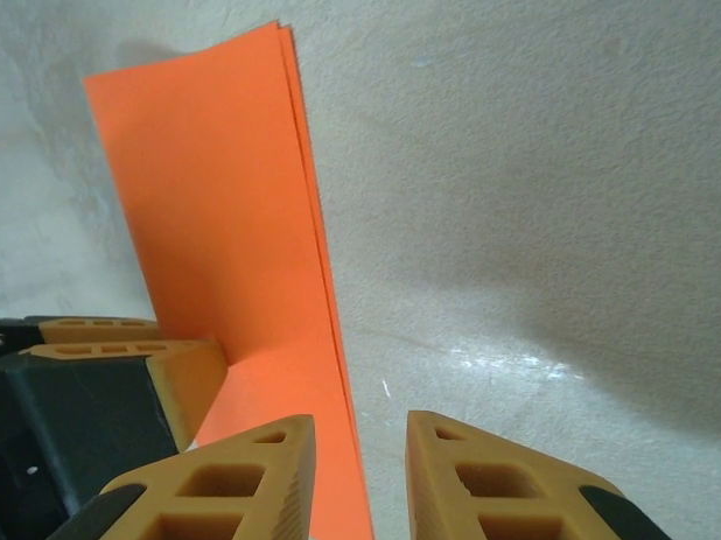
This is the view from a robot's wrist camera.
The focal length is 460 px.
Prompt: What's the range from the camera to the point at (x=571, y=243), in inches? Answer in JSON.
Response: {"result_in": 3.5}

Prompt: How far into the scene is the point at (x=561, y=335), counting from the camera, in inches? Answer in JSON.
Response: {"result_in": 3.8}

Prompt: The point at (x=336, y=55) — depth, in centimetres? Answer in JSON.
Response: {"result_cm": 10.8}

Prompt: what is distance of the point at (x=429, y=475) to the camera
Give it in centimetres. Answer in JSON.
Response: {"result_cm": 6.8}

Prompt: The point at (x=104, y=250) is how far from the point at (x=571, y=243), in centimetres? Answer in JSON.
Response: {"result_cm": 23.9}

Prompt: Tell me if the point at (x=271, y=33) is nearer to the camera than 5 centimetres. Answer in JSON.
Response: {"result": false}

